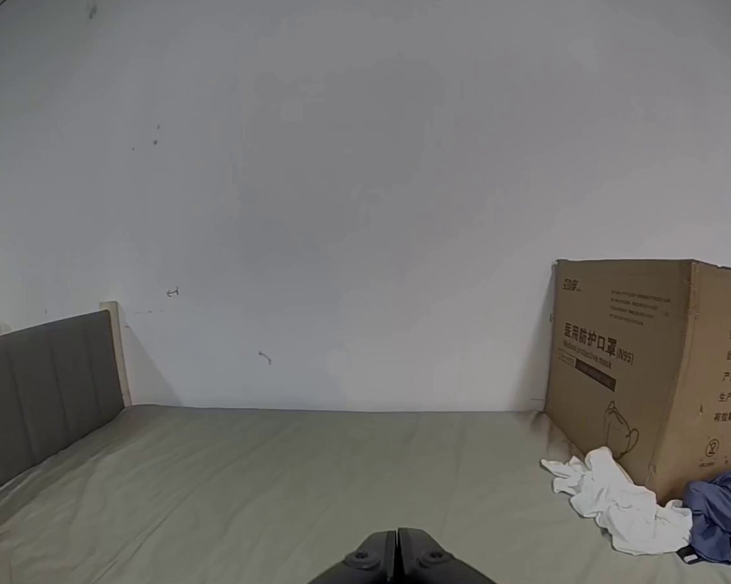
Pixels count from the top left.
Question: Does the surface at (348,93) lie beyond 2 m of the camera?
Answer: no

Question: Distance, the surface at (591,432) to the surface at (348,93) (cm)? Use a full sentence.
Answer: The Euclidean distance from the surface at (591,432) to the surface at (348,93) measures 119.8 cm.

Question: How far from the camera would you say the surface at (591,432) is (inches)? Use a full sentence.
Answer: The distance between the lens and the surface at (591,432) is 29.7 in.

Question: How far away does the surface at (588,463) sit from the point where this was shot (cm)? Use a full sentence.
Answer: The surface at (588,463) sits 62.6 cm from the camera.

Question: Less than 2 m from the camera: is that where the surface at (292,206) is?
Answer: yes

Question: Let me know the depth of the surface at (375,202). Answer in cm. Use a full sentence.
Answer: Relative to the camera, the surface at (375,202) sits at a depth of 111.0 cm.

